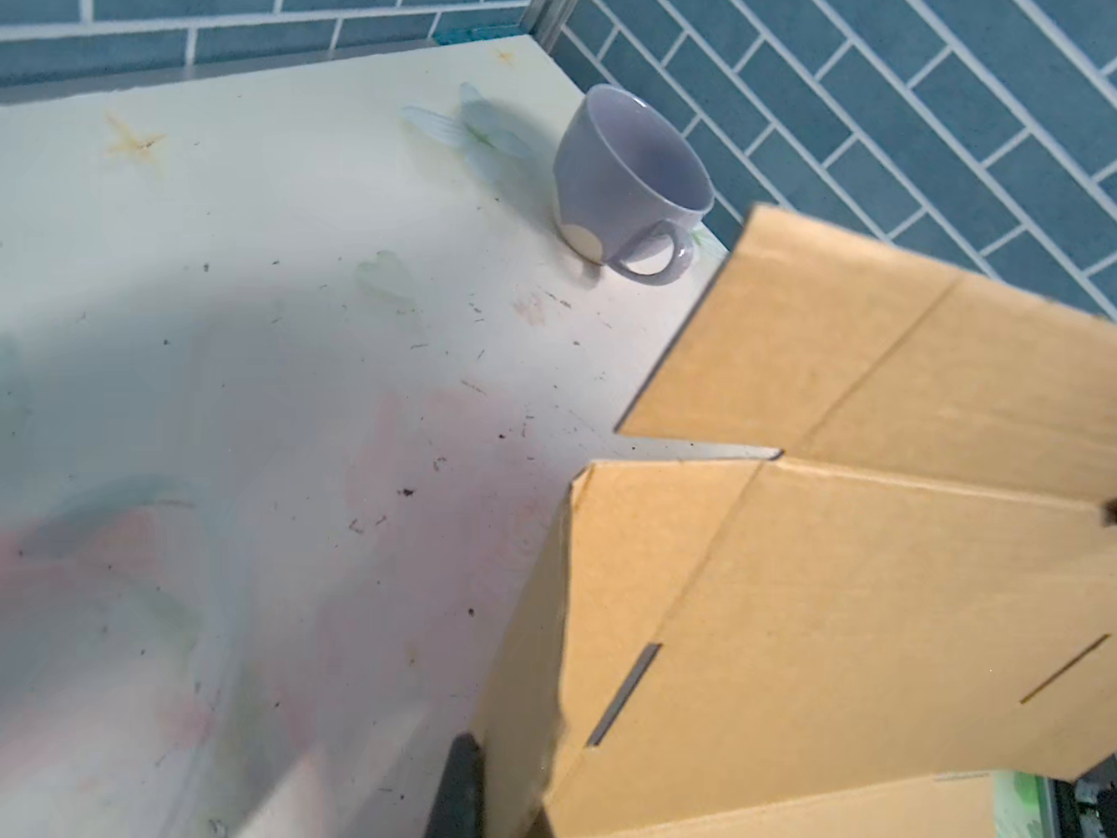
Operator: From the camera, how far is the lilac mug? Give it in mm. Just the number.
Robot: 388
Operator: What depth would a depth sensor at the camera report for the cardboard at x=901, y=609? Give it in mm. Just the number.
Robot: 150
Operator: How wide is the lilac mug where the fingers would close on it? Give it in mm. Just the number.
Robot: 110
